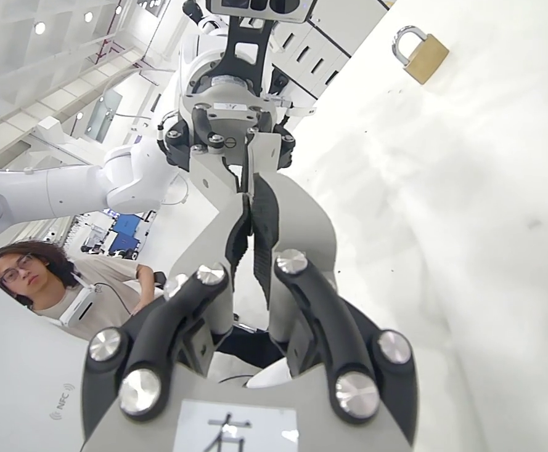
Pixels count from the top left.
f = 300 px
What's the range from the camera to the point at x=127, y=135? No need to be exact. Answer: 521 cm
please estimate depth for the point at x=227, y=62
No need to be exact. Answer: 23 cm
Tell me whether the point at x=509, y=404 is closer to the camera than the point at x=511, y=143. Answer yes or no. Answer: yes
